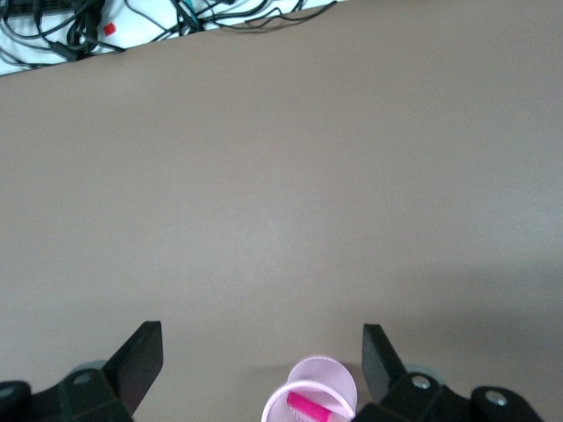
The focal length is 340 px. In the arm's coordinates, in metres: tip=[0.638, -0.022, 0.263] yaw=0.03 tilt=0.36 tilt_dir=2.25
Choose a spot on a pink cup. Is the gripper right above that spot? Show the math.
Pink cup: at (319, 378)
Going straight down, the gripper lands at: (324, 306)
Error right in the picture ~ 0.001 m
Error up in the picture ~ -0.065 m
Picture right, in the arm's axes = (cos(yaw), sin(yaw)) = (cos(0.03), sin(0.03)) = (1.000, 0.030)
Picture up, in the arm's axes = (-sin(yaw), cos(yaw)) = (-0.030, 1.000)
Move = error right * picture right + error up * picture up = 0.001 * (1.000, 0.030) + (-0.065) * (-0.030, 1.000) = (0.003, -0.065) m
Goal = tip + move = (0.638, -0.022) + (0.003, -0.065) = (0.641, -0.087) m
Length of the move = sqrt(0.003**2 + (-0.065)**2) = 0.065 m
Lined up (within 0.02 m)? 0.065 >= 0.02, so no
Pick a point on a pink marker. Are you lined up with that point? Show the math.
Pink marker: at (308, 408)
Going straight down, the gripper lands at: (324, 306)
Error right in the picture ~ -0.013 m
Error up in the picture ~ -0.096 m
Picture right, in the arm's axes = (cos(yaw), sin(yaw)) = (cos(0.03), sin(0.03)) = (1.000, 0.030)
Picture up, in the arm's axes = (-sin(yaw), cos(yaw)) = (-0.030, 1.000)
Move = error right * picture right + error up * picture up = -0.013 * (1.000, 0.030) + (-0.096) * (-0.030, 1.000) = (-0.010, -0.096) m
Goal = tip + move = (0.638, -0.022) + (-0.010, -0.096) = (0.628, -0.118) m
Length of the move = sqrt((-0.010)**2 + (-0.096)**2) = 0.097 m
Lined up (within 0.02 m)? 0.097 >= 0.02, so no
